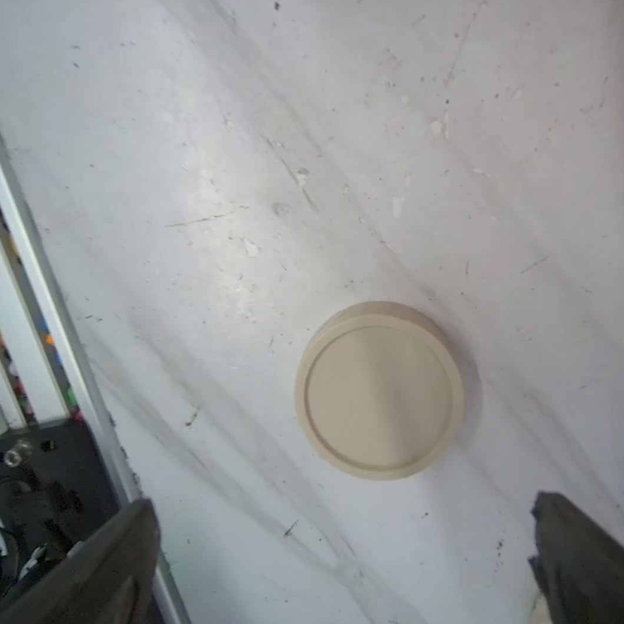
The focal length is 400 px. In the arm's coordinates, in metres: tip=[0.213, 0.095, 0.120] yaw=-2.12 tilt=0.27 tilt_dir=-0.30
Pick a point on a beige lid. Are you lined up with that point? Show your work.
Beige lid: at (378, 390)
Going straight down, the gripper lands at: (358, 366)
Offset right in the image ≈ 0.009 m
Offset up in the image ≈ -0.011 m
Image right, in the arm's axes = (cos(yaw), sin(yaw)) = (cos(-2.12), sin(-2.12)) = (-0.522, -0.853)
Image up, in the arm's axes = (-sin(yaw), cos(yaw)) = (0.853, -0.522)
Move = offset right * image right + offset up * image up = 0.009 * (-0.522, -0.853) + (-0.011) * (0.853, -0.522) = (-0.014, -0.002) m
New position = tip + move = (0.213, 0.095) + (-0.014, -0.002) = (0.199, 0.093) m
Distance to move = sqrt((-0.014)^2 + (-0.002)^2) = 0.014 m
Lined up (within 0.02 m)? 0.014 < 0.02, so yes
